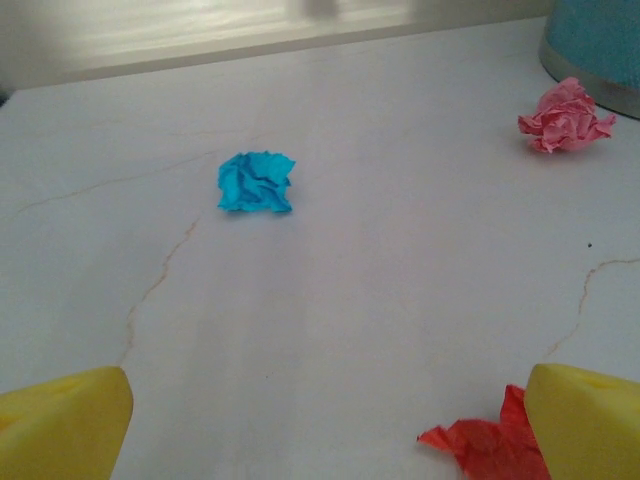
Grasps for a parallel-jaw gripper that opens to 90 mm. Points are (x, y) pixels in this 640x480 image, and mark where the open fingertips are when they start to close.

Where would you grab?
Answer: [[505, 119], [627, 150]]

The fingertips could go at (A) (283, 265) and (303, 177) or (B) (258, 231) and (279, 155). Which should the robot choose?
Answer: B

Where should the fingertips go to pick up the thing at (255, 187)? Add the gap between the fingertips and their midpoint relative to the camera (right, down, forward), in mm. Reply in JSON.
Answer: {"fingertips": [[187, 198], [333, 180]], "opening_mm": 89, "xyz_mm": [-36, -30, 237]}

